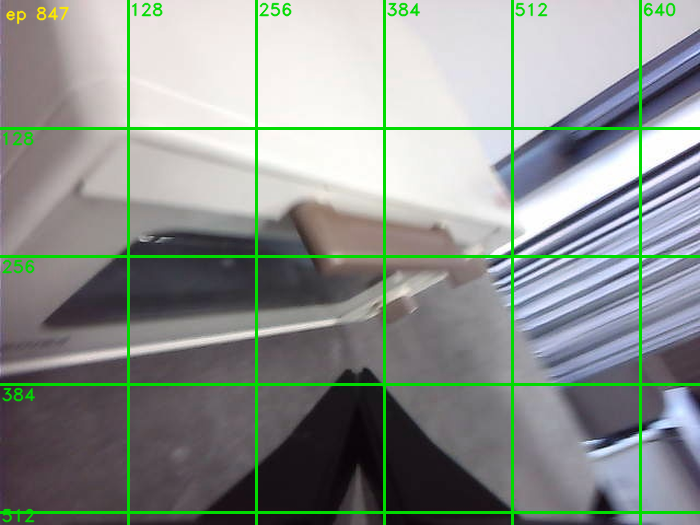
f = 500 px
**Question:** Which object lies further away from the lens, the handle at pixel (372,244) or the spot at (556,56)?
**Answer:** spot at (556,56)

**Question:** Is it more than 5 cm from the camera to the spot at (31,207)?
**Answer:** yes

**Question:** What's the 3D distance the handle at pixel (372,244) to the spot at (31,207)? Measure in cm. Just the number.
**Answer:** 11.8

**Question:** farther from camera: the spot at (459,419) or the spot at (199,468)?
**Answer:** spot at (459,419)

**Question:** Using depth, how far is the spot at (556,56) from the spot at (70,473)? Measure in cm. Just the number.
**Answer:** 82.9

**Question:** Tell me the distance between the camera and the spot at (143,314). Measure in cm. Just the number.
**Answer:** 24.1

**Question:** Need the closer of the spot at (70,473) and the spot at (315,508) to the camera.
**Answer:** spot at (315,508)

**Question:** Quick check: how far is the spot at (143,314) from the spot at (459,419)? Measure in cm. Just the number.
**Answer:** 45.7

